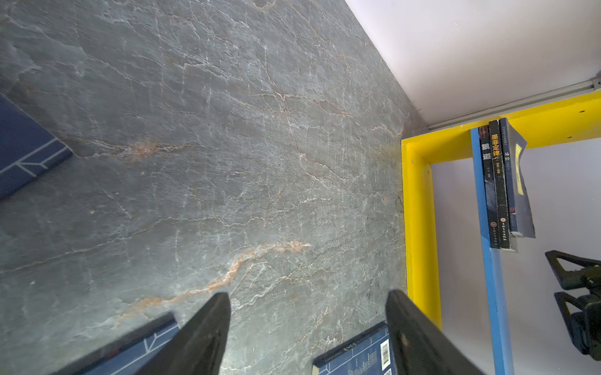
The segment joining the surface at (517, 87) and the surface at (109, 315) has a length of 86 cm.
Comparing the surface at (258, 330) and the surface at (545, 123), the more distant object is the surface at (545, 123).
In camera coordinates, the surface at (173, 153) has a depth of 16 cm.
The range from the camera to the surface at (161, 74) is 16 cm.
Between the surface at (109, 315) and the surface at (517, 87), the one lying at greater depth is the surface at (517, 87).
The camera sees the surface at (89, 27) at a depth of 14 cm.
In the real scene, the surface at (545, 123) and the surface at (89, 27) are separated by 68 cm, point to point.
